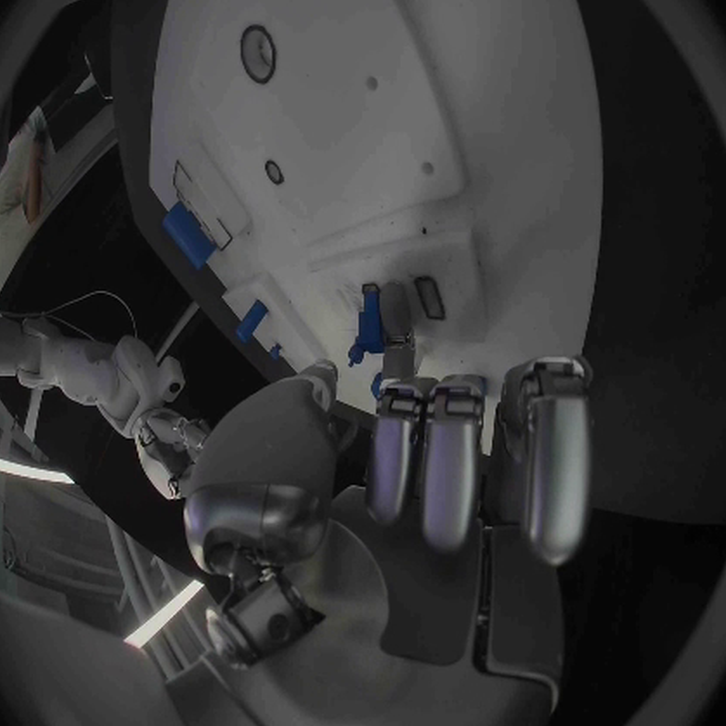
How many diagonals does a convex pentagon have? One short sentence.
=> A convex pentagon has five diagonals.
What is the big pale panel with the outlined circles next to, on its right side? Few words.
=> a dark, empty-looking area
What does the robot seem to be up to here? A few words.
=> handling blue parts on a pale panel
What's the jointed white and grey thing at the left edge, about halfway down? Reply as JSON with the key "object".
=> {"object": "robot arm"}
Distance between the board near (373, 94) and point (492, 220) please
(Unit: mm) Tell me briefly.
=> Looks like 57 millimeters.
